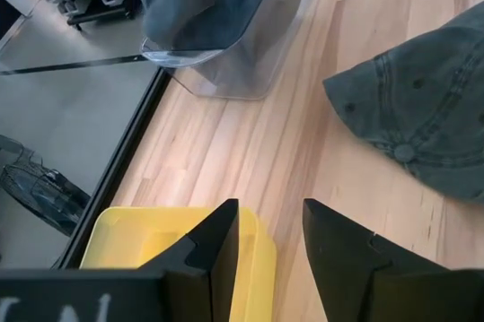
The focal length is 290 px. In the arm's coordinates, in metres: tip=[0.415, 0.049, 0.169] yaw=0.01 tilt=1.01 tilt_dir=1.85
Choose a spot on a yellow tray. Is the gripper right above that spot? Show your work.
Yellow tray: at (134, 232)
Spot straight below the gripper: (341, 295)
Offset right in the image ≈ -0.215 m
Offset up in the image ≈ 0.078 m
Image right, in the arm's axes = (cos(yaw), sin(yaw)) = (cos(0.01), sin(0.01)) = (1.000, 0.010)
Image up, in the arm's axes = (-sin(yaw), cos(yaw)) = (-0.010, 1.000)
Move = offset right · image right + offset up · image up = -0.215 · (1.000, 0.010) + 0.078 · (-0.010, 1.000) = (-0.216, 0.076) m
New position = tip + move = (0.415, 0.049) + (-0.216, 0.076) = (0.199, 0.125) m
Length of the move = √((-0.216)² + 0.076²) = 0.229 m
Lined up (within 0.02 m)? 0.229 ≥ 0.02, so no
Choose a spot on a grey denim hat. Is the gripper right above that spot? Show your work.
Grey denim hat: at (432, 100)
Spot straight below the gripper: (341, 295)
Offset right in the image ≈ 0.110 m
Offset up in the image ≈ 0.144 m
Image right, in the arm's axes = (cos(yaw), sin(yaw)) = (cos(0.01), sin(0.01)) = (1.000, 0.010)
Image up, in the arm's axes = (-sin(yaw), cos(yaw)) = (-0.010, 1.000)
Move = offset right · image right + offset up · image up = 0.110 · (1.000, 0.010) + 0.144 · (-0.010, 1.000) = (0.109, 0.145) m
New position = tip + move = (0.415, 0.049) + (0.109, 0.145) = (0.524, 0.194) m
Length of the move = √(0.109² + 0.145²) = 0.181 m
Lined up (within 0.02 m)? 0.181 ≥ 0.02, so no
